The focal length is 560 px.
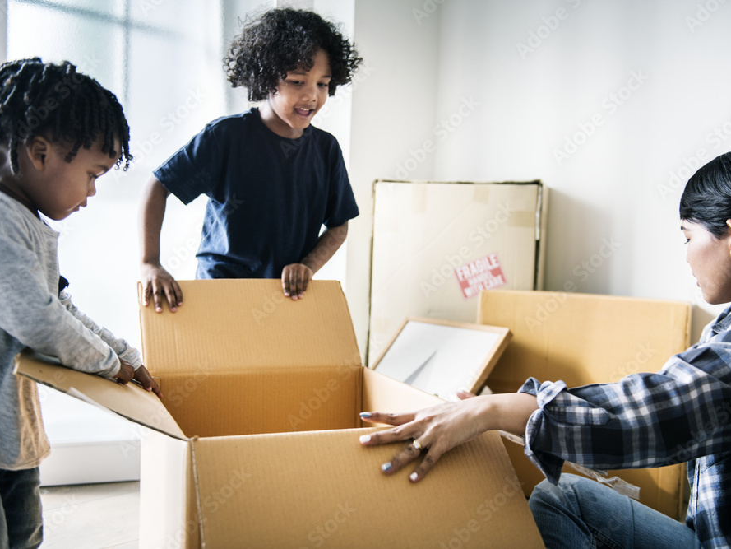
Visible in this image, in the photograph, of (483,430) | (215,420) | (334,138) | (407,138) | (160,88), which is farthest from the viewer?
(407,138)

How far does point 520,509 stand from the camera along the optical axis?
24.6 inches

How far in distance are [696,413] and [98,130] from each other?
795mm

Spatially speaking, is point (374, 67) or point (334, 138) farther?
point (374, 67)

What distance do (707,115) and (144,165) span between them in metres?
1.57

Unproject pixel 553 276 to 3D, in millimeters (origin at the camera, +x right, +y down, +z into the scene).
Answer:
(608, 5, 1805)

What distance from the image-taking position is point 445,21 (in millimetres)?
2157

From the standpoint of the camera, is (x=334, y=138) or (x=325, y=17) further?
(x=325, y=17)

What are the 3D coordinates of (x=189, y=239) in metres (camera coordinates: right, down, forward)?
(-0.56, -0.11, 1.81)

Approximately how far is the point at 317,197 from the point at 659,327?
0.91 meters

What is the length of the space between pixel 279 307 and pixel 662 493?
103 centimetres

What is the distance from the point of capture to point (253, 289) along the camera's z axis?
3.61 feet

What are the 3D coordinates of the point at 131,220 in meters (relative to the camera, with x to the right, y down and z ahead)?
(-0.71, -0.16, 1.73)

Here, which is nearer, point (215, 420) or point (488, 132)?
point (215, 420)

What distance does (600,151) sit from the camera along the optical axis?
1.65 metres

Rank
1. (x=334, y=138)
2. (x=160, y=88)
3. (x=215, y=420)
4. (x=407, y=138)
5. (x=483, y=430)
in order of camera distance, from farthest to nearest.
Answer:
1. (x=407, y=138)
2. (x=160, y=88)
3. (x=334, y=138)
4. (x=215, y=420)
5. (x=483, y=430)

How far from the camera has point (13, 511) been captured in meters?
0.74

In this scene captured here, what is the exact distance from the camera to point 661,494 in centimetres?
135

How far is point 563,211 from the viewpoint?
1763 mm

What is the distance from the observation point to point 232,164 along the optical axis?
1225mm

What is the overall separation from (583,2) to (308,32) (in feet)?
3.05

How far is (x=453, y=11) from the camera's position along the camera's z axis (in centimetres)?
213

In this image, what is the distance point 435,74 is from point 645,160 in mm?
945
